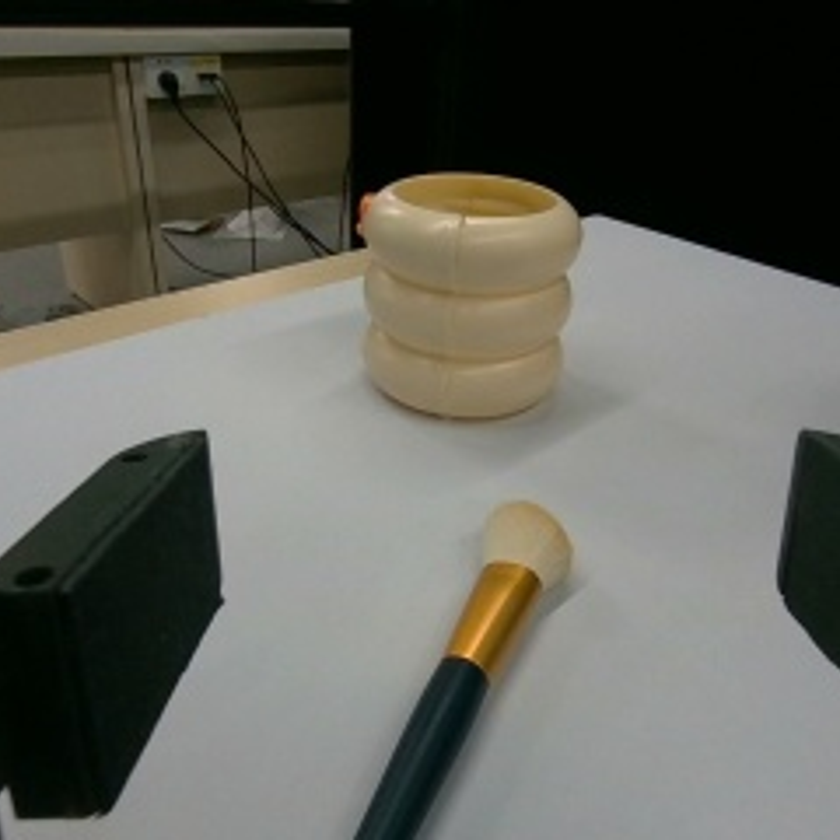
The location of the gold ferrule at (x=505, y=589): how do I move the makeup brush at (x=526, y=544) there, using the camera's left/right, up/down and forward/back?
Answer: 0.3 inches left, 0.5 inches down and 0.6 inches back.
Does the gold ferrule have a width smaller than 1.5 inches?
a. Yes
b. No
Answer: a.
